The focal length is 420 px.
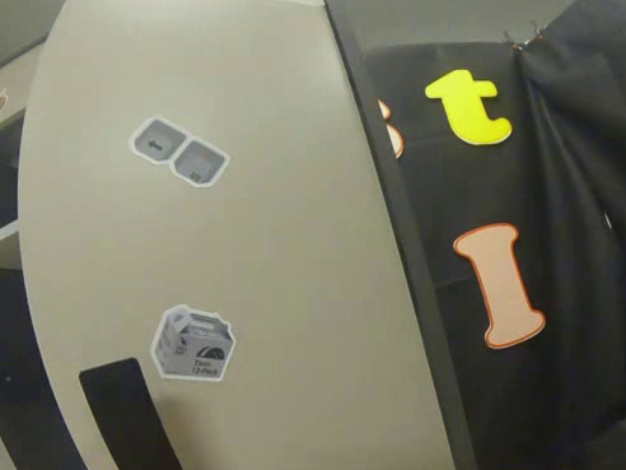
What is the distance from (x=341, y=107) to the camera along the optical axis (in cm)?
31.4

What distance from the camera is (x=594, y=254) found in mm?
825

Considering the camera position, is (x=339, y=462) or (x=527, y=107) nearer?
(x=339, y=462)

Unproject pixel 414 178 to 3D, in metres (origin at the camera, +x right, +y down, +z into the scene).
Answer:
(0.224, -0.151, 0.899)

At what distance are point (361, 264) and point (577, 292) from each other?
2.681 feet

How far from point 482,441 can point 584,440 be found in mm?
316

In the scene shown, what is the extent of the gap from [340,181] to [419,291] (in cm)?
10.9

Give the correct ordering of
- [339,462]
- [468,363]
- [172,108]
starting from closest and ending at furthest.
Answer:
[339,462] → [172,108] → [468,363]

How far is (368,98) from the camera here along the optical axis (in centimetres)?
32.1

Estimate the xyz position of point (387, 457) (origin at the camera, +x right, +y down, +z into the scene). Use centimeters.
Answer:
(5.0, 18.3, 24.9)

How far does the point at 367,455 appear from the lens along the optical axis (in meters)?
0.247

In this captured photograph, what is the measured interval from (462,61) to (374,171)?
3.278ft

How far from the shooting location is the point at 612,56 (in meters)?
0.667

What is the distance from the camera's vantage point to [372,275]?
28.3cm

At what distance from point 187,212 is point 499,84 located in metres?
1.087

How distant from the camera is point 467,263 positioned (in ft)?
2.674

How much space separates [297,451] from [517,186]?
0.900 meters

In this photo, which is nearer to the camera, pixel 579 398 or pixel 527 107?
pixel 579 398

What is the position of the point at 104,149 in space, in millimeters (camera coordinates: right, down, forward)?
(-154, -79, 267)

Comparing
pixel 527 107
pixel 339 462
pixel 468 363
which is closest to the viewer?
pixel 339 462

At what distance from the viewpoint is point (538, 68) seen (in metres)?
0.974

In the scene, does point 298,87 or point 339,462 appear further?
point 298,87

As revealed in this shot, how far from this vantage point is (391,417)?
0.847ft
